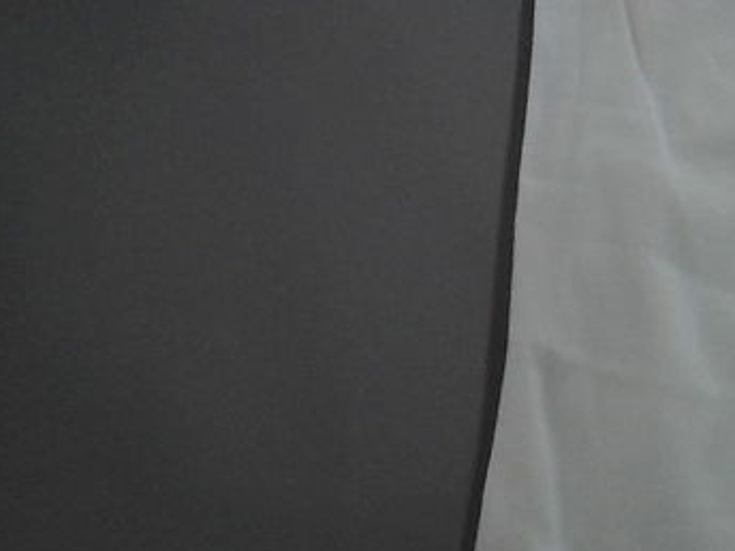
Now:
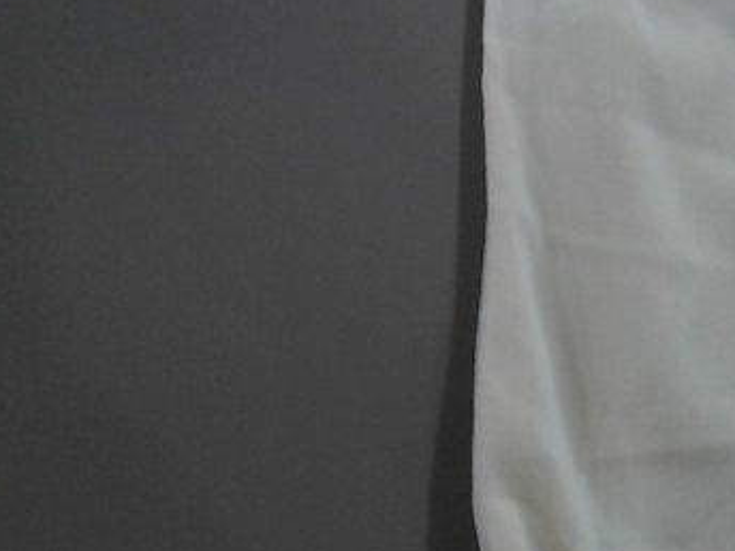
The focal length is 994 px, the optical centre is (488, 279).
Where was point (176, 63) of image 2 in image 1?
[243, 185]
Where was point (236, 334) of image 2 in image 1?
[283, 438]
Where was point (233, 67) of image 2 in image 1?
[295, 192]
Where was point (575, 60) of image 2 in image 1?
[606, 200]
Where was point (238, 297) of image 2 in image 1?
[286, 404]
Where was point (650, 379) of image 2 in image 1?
[660, 499]
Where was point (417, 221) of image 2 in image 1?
[454, 341]
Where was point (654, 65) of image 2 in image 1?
[678, 208]
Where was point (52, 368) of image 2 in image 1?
[113, 462]
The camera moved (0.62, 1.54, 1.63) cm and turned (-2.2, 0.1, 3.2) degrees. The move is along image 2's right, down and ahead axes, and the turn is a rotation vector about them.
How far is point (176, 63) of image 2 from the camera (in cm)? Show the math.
Match in image 1: (243, 185)
Lens distortion: small
With the camera's turn undone = (243, 185) rotated by (2.2, -0.1, -3.2) degrees = (234, 160)
Shift in y = 160 - 63 = 97 px
Pixels from centre = 160 - 279 = -119 px
Depth = (focal length · move down - pixels from centre · move ahead) / shift = (994 · 1.54 - (-119) · 1.63) / 97 = (1530.76 - (-193.97)) / 97 = 1724.73 / 97 = 17.8 cm
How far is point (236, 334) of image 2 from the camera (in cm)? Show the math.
Match in image 1: (283, 438)
Lens distortion: small
With the camera's turn undone = (283, 438) rotated by (2.2, -0.1, -3.2) degrees = (290, 410)
Shift in y = 410 - 334 = 76 px
Pixels from centre = 410 - 279 = 131 px
Depth = (focal length · move down - pixels from centre · move ahead) / shift = (994 · 1.54 - 131 · 1.63) / 76 = (1530.76 - 213.53) / 76 = 1317.23 / 76 = 17.3 cm
